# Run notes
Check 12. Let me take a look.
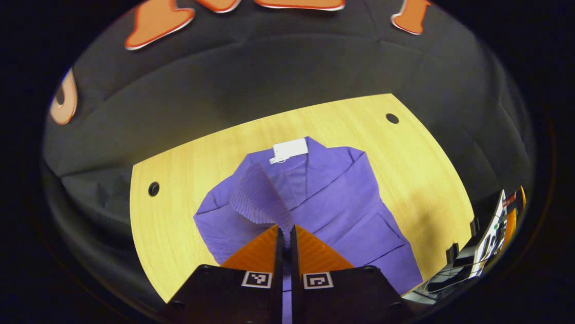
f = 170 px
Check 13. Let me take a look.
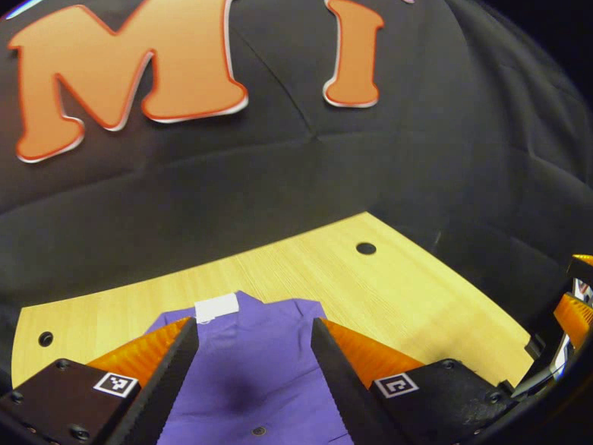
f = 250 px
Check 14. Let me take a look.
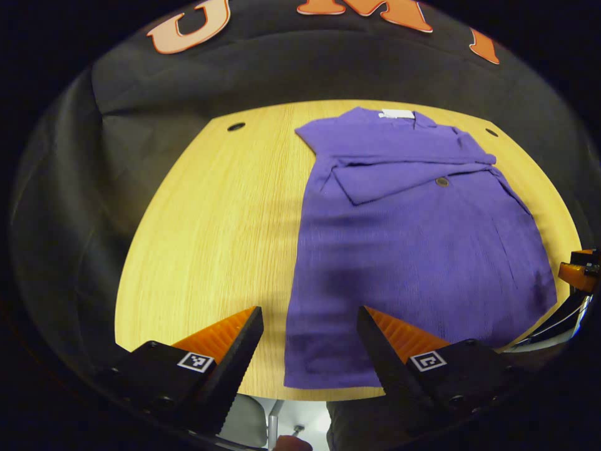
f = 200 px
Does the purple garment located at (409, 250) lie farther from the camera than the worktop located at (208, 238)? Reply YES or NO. NO
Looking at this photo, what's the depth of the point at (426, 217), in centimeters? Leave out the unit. 24
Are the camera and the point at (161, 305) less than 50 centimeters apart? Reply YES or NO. YES
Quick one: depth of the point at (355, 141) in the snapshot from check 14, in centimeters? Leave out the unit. 38
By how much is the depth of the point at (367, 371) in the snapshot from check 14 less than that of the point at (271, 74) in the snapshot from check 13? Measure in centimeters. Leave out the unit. 19
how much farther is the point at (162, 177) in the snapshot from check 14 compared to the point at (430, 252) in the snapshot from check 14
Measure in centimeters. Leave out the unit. 59
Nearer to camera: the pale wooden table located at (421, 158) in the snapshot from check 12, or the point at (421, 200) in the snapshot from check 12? point at (421, 200) in the snapshot from check 12
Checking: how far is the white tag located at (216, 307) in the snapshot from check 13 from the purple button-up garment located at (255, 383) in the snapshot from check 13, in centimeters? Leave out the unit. 20
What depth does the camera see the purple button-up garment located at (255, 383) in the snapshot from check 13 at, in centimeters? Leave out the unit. 30
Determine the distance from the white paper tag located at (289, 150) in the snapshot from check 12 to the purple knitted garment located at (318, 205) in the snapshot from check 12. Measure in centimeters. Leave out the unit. 18
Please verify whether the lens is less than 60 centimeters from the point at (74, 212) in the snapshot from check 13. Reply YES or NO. YES
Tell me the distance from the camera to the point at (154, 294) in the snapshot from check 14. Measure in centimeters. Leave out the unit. 23
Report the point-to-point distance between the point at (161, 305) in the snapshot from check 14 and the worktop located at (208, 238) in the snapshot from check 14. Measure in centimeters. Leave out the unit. 14
